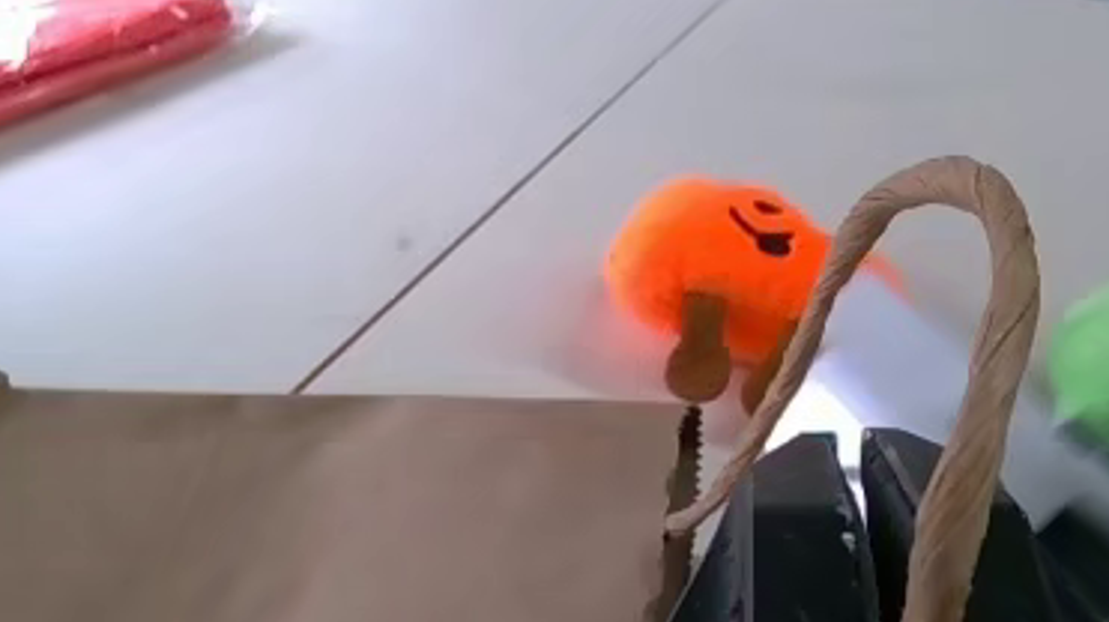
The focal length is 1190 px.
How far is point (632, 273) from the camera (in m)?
0.36
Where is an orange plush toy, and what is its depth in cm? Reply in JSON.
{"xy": [712, 261], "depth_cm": 34.3}
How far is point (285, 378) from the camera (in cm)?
35.8
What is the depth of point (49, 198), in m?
0.44
